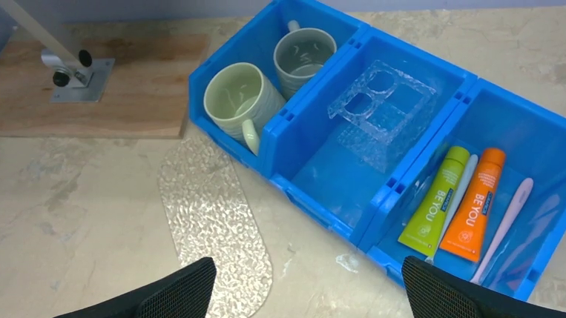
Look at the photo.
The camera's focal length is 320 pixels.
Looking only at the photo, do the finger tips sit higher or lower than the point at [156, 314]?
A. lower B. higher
B
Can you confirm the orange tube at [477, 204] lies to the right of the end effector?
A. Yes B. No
A
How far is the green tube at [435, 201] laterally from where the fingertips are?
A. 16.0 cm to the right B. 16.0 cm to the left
A
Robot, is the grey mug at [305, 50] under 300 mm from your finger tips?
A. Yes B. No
B
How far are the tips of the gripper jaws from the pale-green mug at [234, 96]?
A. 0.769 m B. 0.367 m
B
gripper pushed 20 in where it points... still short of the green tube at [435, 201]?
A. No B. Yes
A
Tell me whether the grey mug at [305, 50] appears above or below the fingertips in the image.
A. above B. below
A
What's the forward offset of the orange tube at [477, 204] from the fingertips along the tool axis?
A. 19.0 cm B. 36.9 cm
A
